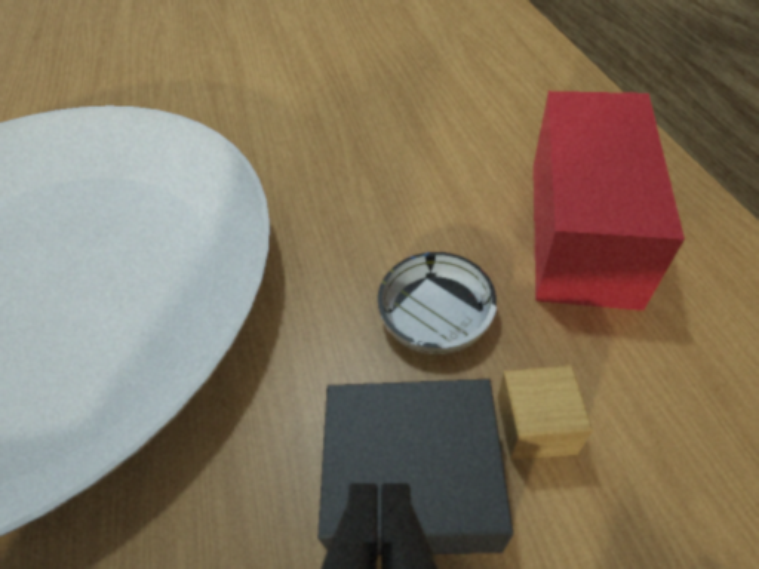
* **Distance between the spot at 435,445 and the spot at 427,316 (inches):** 3.2
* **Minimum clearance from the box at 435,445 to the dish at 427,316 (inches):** 1.0
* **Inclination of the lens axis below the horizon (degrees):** 52
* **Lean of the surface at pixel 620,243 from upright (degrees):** 0
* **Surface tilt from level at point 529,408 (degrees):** 0
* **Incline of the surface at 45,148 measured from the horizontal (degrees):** 37
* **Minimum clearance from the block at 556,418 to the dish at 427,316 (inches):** 1.0
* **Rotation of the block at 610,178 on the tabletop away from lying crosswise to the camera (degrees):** 81
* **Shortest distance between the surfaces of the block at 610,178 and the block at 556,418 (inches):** 1.9
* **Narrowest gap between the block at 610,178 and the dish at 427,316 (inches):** 0.9
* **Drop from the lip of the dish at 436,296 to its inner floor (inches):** 0.5
